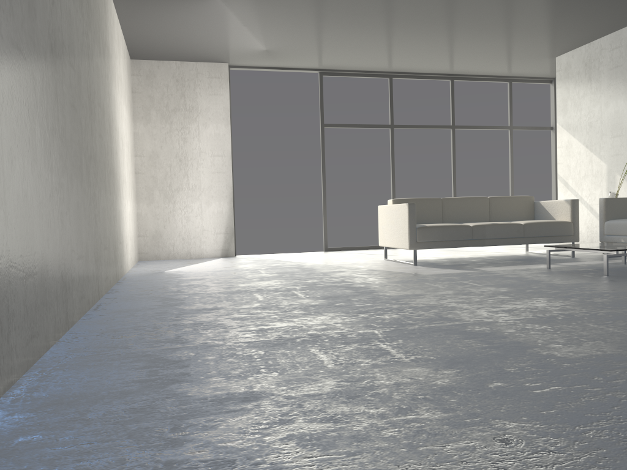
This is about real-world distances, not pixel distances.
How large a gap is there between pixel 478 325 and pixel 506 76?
22.1 feet

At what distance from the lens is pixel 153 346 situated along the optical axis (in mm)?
2128

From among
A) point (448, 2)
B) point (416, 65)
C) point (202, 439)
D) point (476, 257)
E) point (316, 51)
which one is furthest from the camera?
point (416, 65)

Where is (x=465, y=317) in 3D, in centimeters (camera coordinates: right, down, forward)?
(70, 38, 251)

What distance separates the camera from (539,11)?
5492mm

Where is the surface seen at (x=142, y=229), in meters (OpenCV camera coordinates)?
(-2.14, -0.07, 6.79)

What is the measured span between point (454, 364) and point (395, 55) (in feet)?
19.1

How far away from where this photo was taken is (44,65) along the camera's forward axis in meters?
2.22

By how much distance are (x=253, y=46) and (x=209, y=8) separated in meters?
1.23

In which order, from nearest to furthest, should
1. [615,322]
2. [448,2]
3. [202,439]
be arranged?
[202,439] → [615,322] → [448,2]

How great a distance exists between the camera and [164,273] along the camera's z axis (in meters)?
5.05

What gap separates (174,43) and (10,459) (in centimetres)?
574

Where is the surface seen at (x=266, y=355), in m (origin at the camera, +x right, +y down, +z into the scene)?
(-0.17, 0.43, 1.92)

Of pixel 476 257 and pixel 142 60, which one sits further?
pixel 142 60

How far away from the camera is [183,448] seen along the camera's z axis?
1.16 m

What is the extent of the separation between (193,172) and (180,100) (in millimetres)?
920

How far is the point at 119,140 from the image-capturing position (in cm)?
500

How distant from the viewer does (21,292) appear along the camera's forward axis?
1783 mm

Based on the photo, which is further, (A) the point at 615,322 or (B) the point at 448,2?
(B) the point at 448,2

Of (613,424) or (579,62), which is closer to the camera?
(613,424)

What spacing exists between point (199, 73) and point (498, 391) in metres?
6.29

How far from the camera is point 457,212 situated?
585 cm

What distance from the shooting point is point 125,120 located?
5.76m
